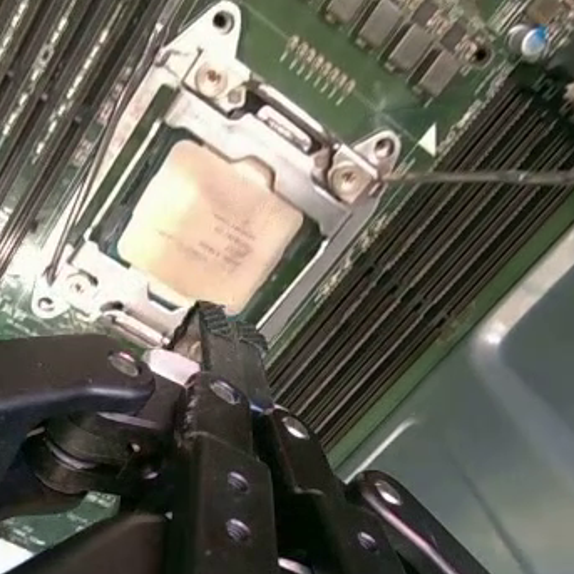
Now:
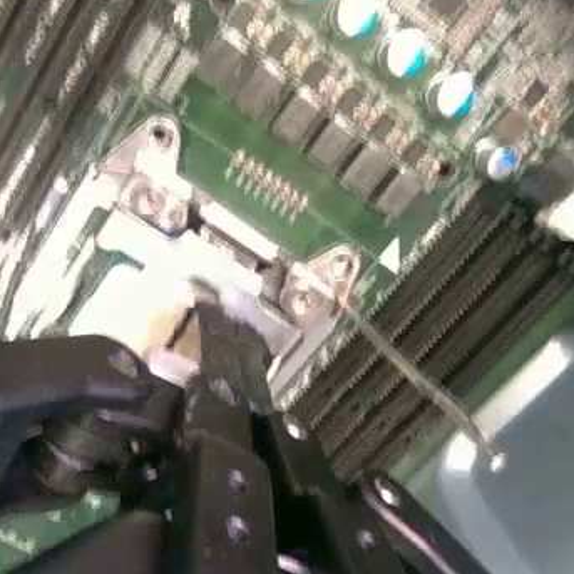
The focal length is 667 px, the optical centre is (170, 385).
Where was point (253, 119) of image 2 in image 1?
[308, 2]
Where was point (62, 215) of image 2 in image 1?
[131, 96]
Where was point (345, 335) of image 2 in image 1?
[385, 217]
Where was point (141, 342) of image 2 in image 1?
[200, 218]
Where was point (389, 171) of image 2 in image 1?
[430, 53]
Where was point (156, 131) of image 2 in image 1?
[219, 16]
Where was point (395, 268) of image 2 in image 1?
[433, 151]
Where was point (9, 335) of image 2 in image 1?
[77, 215]
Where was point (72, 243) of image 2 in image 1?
[140, 122]
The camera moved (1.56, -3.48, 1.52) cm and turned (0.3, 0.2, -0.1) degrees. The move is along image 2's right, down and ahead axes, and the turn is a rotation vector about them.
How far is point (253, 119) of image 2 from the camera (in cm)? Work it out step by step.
In image 1: (308, 2)
Lens distortion: small
Without the rotation = (308, 2) rotated by (-0.3, -0.2, 0.1) degrees = (306, 7)
Shift in y = 7 - 119 = -112 px
Pixels from centre = 7 - 385 = -378 px
Depth = (focal length * move down - pixels from centre * move ahead) / shift = (667 * (-3.48) - (-378) * 1.52) / (-112) = (-2321.16 - (-574.56)) / (-112) = -1746.6 / (-112) = 15.6 cm
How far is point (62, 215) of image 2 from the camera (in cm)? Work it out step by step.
In image 1: (131, 96)
Lens distortion: small
Without the rotation = (131, 96) rotated by (-0.3, -0.2, 0.1) degrees = (129, 100)
Shift in y = 100 - 215 = -115 px
Pixels from centre = 100 - 385 = -285 px
Depth = (focal length * move down - pixels from centre * move ahead) / shift = (667 * (-3.48) - (-285) * 1.52) / (-115) = (-2321.16 - (-433.2)) / (-115) = -1887.96 / (-115) = 16.4 cm
